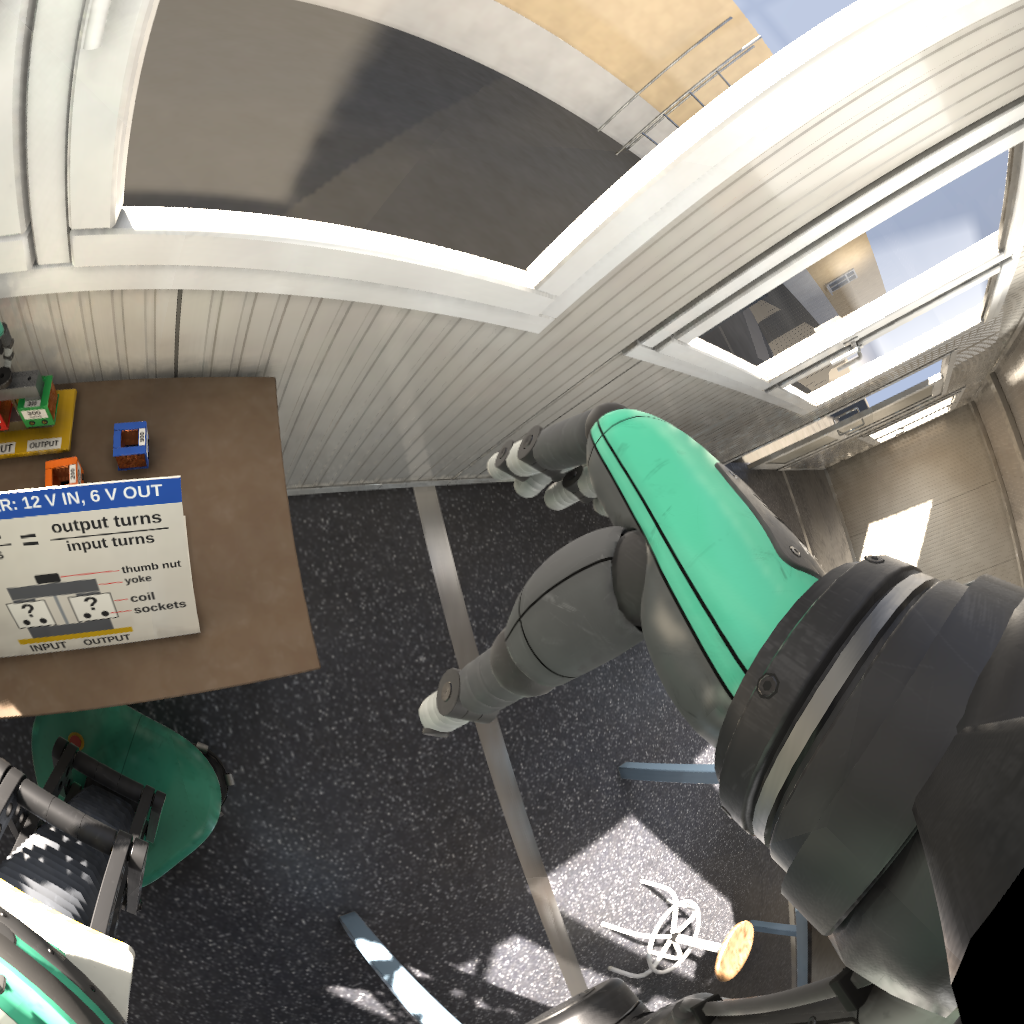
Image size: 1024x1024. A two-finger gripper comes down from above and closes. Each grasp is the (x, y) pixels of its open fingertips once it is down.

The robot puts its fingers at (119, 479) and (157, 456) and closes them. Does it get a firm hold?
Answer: No

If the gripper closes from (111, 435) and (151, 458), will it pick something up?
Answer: Yes

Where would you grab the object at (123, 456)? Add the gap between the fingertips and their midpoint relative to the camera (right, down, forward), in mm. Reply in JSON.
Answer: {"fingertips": [[110, 448], [152, 445]], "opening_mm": 77, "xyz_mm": [-622, -106, 579]}

